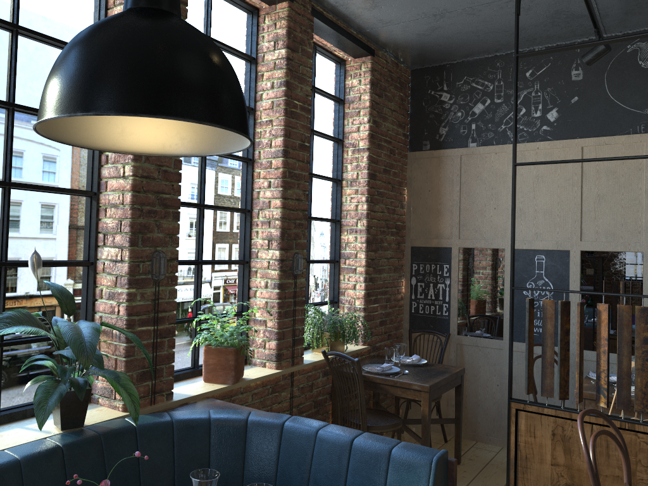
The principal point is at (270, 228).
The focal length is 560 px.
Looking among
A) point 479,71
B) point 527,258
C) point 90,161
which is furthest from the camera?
point 479,71

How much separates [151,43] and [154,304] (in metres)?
1.74

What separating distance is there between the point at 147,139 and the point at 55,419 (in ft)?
4.49

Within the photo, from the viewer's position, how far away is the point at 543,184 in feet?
14.9

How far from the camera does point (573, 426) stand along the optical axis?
9.13ft

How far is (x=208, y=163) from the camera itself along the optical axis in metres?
3.45

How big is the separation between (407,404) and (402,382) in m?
1.19

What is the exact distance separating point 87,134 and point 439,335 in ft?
13.6

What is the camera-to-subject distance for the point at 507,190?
4685 mm

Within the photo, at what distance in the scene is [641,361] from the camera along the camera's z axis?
2635 mm

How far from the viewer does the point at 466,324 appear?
4840 mm

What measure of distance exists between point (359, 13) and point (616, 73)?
80.8 inches

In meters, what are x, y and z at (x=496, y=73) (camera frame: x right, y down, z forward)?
(1.94, -1.34, 4.80)

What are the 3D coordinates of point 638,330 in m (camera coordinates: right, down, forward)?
(1.75, 0.48, 2.65)

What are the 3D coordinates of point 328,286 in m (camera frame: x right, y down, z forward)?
(0.47, 0.48, 4.63)

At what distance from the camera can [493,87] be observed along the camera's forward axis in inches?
189

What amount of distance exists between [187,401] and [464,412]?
116 inches

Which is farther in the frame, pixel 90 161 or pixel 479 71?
pixel 479 71

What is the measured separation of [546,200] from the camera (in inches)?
178

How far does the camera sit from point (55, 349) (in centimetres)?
261

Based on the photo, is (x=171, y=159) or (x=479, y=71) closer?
(x=171, y=159)

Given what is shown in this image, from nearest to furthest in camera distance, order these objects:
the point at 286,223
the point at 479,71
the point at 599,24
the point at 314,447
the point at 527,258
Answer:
the point at 314,447 < the point at 286,223 < the point at 599,24 < the point at 527,258 < the point at 479,71

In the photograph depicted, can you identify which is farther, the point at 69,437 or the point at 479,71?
the point at 479,71
